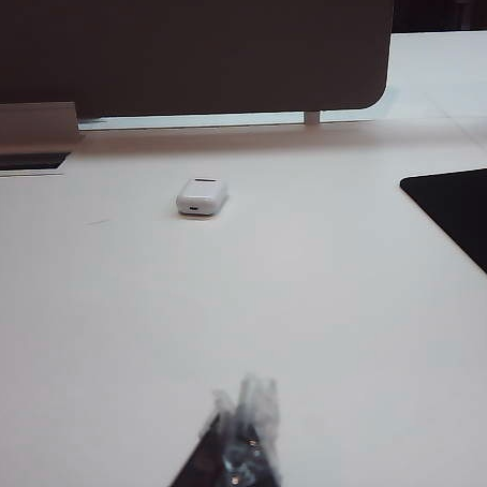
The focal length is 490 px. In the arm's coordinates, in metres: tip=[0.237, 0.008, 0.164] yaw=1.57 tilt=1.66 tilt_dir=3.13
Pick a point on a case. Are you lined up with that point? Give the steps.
Case: pixel (200, 196)
Spot straight below the gripper: below the picture
Offset right in the picture ≈ -0.077 m
Offset up in the picture ≈ 0.365 m
Picture right, in the arm's axes = (cos(yaw), sin(yaw)) = (cos(1.57), sin(1.57)) = (0.001, 1.000)
Picture up, in the arm's axes = (-sin(yaw), cos(yaw)) = (-1.000, 0.001)
Move = offset right × picture right + offset up × picture up = -0.077 × (0.001, 1.000) + 0.365 × (-1.000, 0.001) = (-0.365, -0.077) m
New position = tip + move = (0.237, 0.008) + (-0.365, -0.077) = (-0.128, -0.069) m
Distance to move = √((-0.365)² + (-0.077)²) = 0.373 m
Lined up (within 0.02 m)? 0.373 ≥ 0.02, so no
